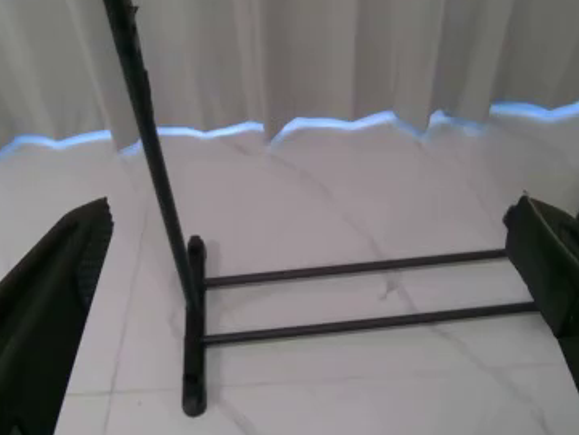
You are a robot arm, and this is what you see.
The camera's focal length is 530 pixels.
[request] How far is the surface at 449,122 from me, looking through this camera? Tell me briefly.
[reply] Measured from the camera, the surface at 449,122 is 151.3 cm away.
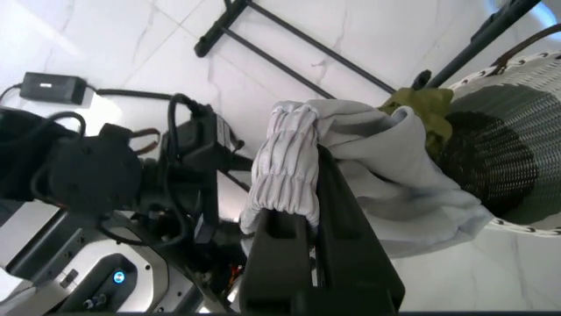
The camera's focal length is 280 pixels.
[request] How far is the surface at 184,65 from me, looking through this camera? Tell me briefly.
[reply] Measured from the camera, the surface at 184,65 is 104.9 cm away.
